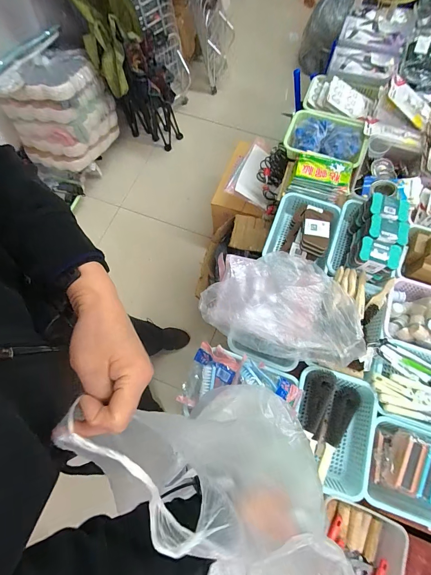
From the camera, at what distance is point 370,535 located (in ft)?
2.651

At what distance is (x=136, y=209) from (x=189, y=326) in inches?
35.28

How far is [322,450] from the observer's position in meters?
0.847

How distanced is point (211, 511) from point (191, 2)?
96.13 inches

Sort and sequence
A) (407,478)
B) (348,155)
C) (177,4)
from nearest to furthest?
1. (407,478)
2. (348,155)
3. (177,4)

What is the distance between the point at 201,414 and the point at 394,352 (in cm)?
62.9

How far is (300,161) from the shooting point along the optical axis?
1128mm

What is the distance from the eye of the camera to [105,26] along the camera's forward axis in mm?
1386

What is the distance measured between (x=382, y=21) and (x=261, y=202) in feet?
3.280

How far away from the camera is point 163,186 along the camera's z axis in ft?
6.299

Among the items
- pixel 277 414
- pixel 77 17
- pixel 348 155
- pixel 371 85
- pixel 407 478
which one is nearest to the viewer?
pixel 277 414

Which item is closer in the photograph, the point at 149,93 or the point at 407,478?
the point at 407,478

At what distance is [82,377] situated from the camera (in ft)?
0.919

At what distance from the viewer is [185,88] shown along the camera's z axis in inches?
76.49

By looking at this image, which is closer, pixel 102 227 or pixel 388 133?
pixel 388 133

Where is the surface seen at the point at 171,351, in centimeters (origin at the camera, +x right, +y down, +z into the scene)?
(-21.2, 31.0, 143.7)

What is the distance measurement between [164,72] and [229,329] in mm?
1512

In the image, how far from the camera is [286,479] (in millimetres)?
557

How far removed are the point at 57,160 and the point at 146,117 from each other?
66.5 cm

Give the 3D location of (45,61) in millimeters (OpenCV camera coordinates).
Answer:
(-845, -1122, 1470)

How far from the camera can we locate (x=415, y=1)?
1391mm

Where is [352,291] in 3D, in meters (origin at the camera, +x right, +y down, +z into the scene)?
(0.437, 0.013, 0.946)

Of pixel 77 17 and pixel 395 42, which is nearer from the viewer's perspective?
pixel 395 42
